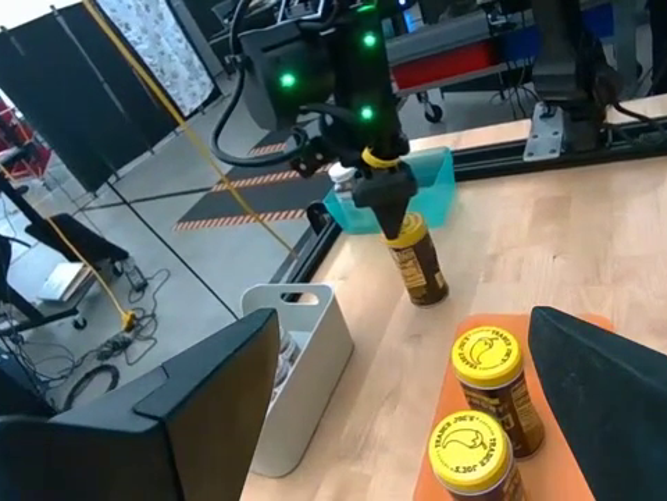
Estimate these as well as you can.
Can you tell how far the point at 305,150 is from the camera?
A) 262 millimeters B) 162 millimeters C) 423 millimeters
C
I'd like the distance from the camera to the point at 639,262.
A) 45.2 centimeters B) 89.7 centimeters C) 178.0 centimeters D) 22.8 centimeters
A
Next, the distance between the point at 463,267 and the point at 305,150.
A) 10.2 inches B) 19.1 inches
A
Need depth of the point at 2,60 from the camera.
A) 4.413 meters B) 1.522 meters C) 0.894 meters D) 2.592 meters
A
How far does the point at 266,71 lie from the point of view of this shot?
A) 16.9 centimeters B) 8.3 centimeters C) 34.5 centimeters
C
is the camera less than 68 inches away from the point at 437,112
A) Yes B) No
B
